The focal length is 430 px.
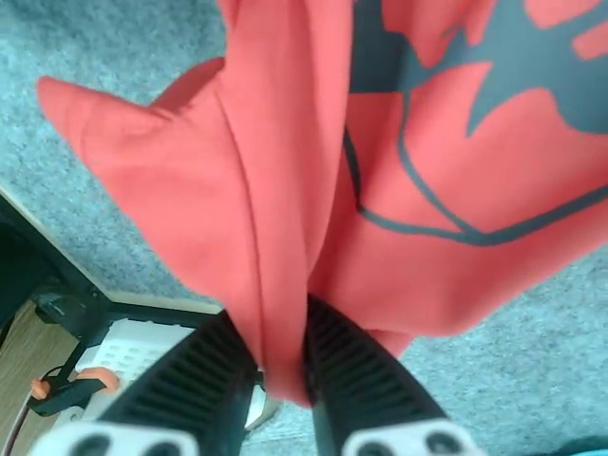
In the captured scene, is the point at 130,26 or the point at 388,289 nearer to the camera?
the point at 130,26

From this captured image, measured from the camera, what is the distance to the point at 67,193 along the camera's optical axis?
0.192 metres

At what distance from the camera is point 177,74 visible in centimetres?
15.4

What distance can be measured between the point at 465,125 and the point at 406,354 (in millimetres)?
133

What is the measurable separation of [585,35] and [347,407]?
0.125 m

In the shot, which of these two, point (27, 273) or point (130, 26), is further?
point (27, 273)

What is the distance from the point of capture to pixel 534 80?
133mm

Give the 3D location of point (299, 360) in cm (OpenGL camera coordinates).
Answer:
(-0.4, -3.6, -11.5)

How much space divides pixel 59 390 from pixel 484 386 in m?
0.240

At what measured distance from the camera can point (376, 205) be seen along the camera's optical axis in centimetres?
15.9

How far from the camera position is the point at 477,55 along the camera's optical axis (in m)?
0.130

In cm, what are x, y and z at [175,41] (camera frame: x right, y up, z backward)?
(-4.7, 6.4, -14.7)

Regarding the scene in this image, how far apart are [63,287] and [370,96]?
0.192 meters

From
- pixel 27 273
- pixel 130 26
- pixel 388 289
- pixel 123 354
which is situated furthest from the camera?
pixel 123 354

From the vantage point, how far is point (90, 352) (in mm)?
248

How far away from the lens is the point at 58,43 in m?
0.152

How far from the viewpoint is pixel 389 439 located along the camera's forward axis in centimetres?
7.4
